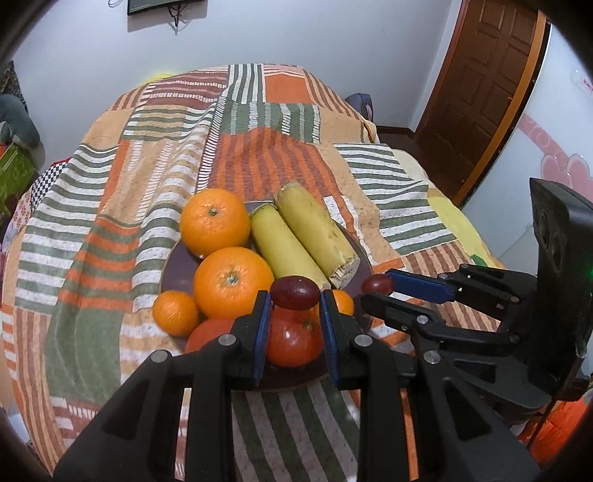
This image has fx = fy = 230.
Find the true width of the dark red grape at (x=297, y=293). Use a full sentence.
To fit around the dark red grape at (x=297, y=293), the fingers should spread 1.8 centimetres.
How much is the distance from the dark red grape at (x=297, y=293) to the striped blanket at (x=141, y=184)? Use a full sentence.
The direct distance between the dark red grape at (x=297, y=293) and the striped blanket at (x=141, y=184) works out to 28.5 centimetres.
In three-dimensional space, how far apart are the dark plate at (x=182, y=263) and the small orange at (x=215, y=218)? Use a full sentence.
The segment joining the dark plate at (x=182, y=263) and the small orange at (x=215, y=218) has a length of 5.8 centimetres.
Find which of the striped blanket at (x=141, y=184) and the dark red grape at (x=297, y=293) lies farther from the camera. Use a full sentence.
Out of the striped blanket at (x=141, y=184) and the dark red grape at (x=297, y=293), the one further from the camera is the striped blanket.
